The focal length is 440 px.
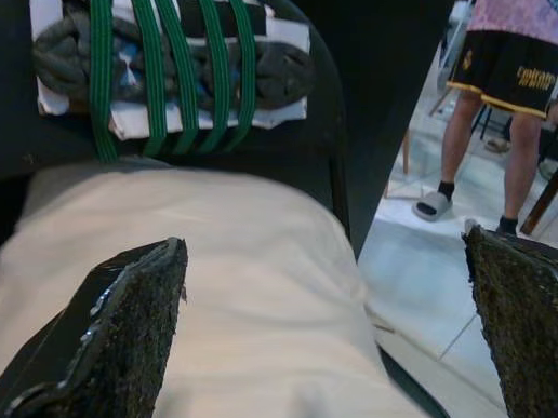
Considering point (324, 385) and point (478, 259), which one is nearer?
point (478, 259)

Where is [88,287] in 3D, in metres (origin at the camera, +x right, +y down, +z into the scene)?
(-0.033, 0.014, 0.076)

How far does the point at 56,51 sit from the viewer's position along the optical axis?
1.028ft

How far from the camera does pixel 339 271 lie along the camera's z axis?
0.41m

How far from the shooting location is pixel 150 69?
13.64 inches

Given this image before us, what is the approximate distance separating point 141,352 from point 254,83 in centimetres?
36.0

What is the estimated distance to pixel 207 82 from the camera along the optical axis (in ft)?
1.26

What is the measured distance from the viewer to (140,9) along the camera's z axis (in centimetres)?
34.2

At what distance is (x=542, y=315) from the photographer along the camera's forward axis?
0.07m

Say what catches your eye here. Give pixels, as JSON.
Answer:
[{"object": "pillow", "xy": [206, 272]}]

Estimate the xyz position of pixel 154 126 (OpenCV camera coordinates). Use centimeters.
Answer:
(-10.3, -6.8, 36.0)

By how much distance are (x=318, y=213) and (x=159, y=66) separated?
0.21m

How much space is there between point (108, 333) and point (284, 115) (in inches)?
16.16

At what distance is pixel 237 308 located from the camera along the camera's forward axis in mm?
277

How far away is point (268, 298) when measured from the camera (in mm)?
294

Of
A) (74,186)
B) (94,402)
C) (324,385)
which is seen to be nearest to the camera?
(94,402)

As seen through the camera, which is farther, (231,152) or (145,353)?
(231,152)

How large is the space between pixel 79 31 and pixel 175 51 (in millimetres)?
72
